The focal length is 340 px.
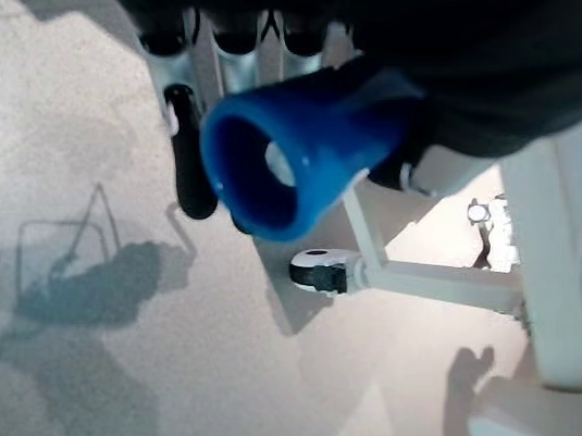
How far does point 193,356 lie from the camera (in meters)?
0.52

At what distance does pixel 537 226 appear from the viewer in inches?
9.75

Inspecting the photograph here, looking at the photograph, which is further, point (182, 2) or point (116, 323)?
point (116, 323)

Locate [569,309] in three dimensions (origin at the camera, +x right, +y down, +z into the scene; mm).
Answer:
(209, 69, 254)

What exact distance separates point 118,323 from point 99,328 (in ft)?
0.08

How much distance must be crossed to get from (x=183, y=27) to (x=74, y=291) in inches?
17.87

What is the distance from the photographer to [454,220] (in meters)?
1.05

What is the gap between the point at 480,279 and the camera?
45.0 centimetres

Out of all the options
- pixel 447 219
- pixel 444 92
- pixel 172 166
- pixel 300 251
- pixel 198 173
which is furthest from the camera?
pixel 447 219

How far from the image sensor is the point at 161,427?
0.48 meters

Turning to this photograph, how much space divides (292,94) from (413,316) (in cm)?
87.3

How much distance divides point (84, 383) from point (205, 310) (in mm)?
184

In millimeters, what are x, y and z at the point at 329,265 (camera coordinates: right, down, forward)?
(64, 80, 560)

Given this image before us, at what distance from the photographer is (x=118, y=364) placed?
0.46 m

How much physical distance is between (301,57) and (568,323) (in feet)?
0.93

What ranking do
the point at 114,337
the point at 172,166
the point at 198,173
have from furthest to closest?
the point at 172,166
the point at 114,337
the point at 198,173

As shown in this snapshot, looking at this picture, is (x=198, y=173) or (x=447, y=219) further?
(x=447, y=219)

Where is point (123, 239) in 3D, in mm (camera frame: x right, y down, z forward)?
(-239, 31, 484)

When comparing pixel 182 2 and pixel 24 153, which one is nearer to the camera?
pixel 182 2

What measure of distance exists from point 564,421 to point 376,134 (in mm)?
312

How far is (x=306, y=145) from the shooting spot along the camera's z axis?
0.07 meters

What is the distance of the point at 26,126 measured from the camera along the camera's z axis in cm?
43.7

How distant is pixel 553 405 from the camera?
0.27 m
